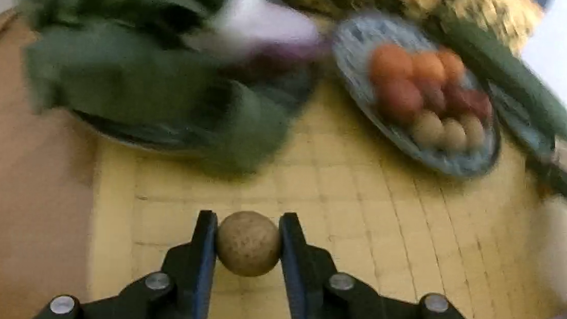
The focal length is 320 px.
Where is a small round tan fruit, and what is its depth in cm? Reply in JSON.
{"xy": [248, 248], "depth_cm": 10.3}
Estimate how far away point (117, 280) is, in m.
0.12
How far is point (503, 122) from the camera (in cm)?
25.5
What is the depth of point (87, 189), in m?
0.14
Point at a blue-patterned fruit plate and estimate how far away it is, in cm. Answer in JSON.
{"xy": [361, 36], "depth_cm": 24.8}
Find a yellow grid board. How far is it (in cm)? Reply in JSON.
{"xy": [340, 201], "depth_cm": 16.5}
